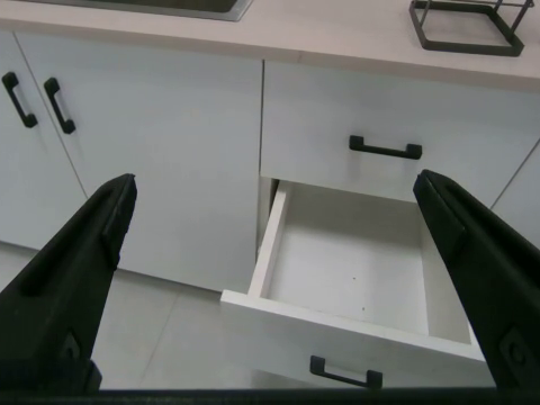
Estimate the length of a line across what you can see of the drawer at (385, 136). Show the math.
True span ≈ 36.8 cm
Endpoints: (263, 121), (527, 154)
Span in pixels = √((527 - 263)² + (154 - 121)²) = 266 px
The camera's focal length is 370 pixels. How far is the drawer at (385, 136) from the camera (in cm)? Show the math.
Distance = focal length · true span / span in pixels = 370 · 36.8 / 266 = 51.2 cm
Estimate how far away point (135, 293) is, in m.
1.036
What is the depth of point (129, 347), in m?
0.944
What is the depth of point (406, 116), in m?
0.494
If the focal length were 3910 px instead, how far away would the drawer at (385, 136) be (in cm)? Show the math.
Distance = focal length · true span / span in pixels = 3910 · 36.8 / 266 = 540.9 cm
